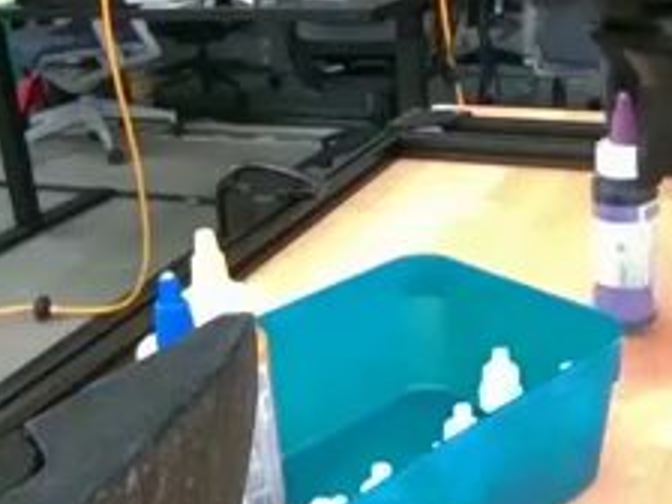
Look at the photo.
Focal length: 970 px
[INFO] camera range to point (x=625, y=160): 48.1 centimetres
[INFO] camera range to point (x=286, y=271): 63.0 centimetres
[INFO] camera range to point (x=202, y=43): 386.9 centimetres
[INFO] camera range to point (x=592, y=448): 38.2 centimetres
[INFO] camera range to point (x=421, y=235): 67.3 centimetres
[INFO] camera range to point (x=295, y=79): 351.0 centimetres
